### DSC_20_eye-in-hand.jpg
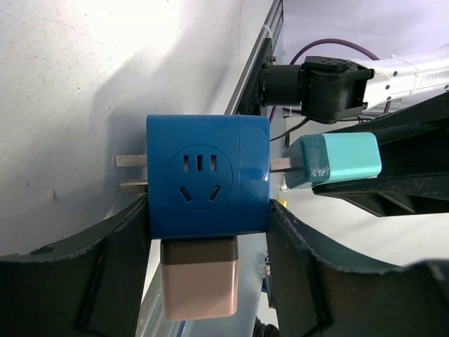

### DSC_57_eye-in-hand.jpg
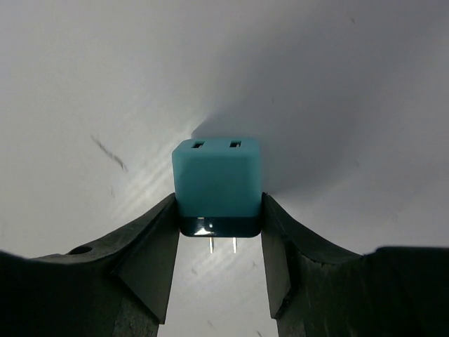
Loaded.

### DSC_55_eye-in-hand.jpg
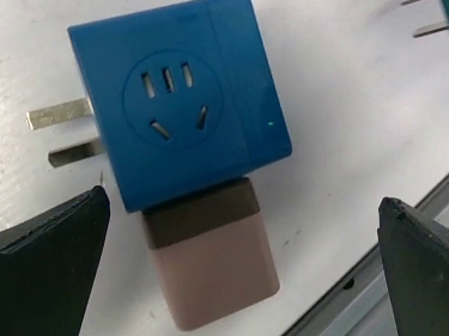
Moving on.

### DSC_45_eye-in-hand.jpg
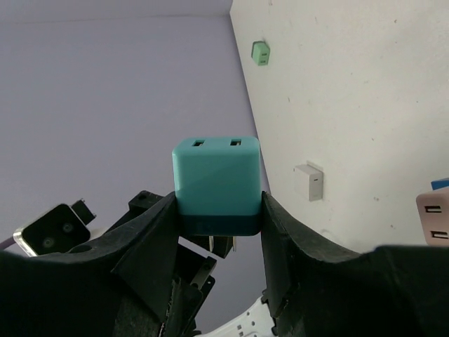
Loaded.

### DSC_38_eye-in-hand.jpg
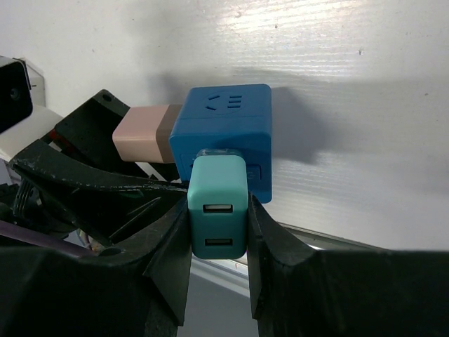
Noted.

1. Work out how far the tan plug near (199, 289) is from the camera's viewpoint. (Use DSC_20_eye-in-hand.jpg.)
Roughly 6 inches.
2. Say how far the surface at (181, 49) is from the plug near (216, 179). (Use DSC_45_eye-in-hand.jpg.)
Roughly 31 inches.
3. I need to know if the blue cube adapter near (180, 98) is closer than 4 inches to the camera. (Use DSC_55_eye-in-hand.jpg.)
No.
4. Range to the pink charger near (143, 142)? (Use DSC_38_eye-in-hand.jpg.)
Roughly 7 inches.
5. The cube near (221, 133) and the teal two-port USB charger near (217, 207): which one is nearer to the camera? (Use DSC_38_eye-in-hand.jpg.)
The teal two-port USB charger.
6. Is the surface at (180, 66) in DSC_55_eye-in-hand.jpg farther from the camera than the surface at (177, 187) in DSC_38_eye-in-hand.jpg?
No.
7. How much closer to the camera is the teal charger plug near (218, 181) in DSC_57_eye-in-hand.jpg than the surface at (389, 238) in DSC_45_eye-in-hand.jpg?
10 inches.
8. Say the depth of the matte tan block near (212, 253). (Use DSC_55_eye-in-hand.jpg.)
Roughly 6 inches.
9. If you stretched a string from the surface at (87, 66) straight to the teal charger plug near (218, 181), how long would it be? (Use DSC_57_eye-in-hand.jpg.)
Roughly 4 inches.
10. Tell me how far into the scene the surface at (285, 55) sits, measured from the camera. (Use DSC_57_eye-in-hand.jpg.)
Roughly 5 inches.
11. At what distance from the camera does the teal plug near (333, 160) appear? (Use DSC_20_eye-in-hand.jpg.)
Roughly 6 inches.
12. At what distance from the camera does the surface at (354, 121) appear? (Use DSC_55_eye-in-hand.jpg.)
Roughly 9 inches.
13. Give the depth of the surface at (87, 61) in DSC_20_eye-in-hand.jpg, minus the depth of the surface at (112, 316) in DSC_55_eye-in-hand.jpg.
-3 inches.
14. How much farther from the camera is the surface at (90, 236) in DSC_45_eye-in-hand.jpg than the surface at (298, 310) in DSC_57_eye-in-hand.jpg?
7 inches.
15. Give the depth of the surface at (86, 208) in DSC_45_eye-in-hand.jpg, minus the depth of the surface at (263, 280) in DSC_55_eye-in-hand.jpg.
3 inches.
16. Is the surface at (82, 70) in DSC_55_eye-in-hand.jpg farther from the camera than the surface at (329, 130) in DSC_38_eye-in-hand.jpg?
No.
